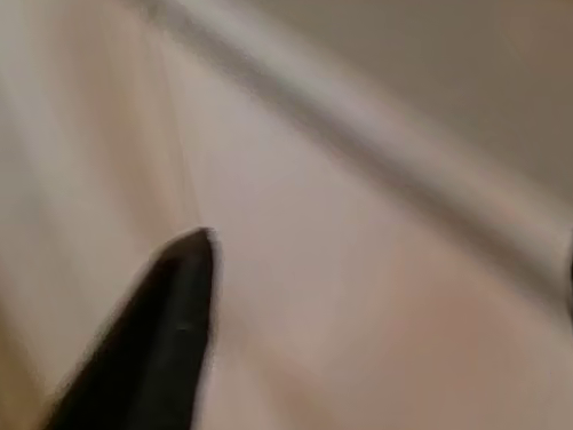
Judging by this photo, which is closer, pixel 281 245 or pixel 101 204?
pixel 281 245

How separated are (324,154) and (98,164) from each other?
1.354ft

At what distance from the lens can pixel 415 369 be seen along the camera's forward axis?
0.39 meters

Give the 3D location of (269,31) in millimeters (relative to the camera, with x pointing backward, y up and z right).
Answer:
(-359, 86, -8)

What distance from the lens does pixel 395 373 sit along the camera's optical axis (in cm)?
41.5

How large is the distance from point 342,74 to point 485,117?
68 mm

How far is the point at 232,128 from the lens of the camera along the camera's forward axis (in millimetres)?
444

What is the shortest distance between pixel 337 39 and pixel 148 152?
287mm

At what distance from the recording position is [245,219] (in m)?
0.49

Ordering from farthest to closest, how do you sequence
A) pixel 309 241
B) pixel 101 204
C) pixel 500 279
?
pixel 101 204 → pixel 309 241 → pixel 500 279

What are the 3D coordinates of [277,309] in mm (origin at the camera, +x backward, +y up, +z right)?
(-520, -66, -7)

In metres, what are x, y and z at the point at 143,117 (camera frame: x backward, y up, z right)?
(-0.566, 0.072, -0.106)

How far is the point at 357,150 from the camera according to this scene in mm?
357

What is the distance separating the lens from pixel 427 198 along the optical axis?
329 millimetres

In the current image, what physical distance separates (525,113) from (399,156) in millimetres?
59

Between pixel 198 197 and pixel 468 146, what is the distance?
0.30 meters

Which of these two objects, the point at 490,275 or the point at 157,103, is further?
the point at 157,103

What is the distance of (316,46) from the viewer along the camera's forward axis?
338 millimetres

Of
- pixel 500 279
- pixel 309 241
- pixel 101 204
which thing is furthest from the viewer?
pixel 101 204

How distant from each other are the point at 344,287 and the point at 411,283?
0.07 m

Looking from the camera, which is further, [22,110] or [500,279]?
[22,110]

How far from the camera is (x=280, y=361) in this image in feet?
1.87

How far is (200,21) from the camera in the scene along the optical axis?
1.409 ft
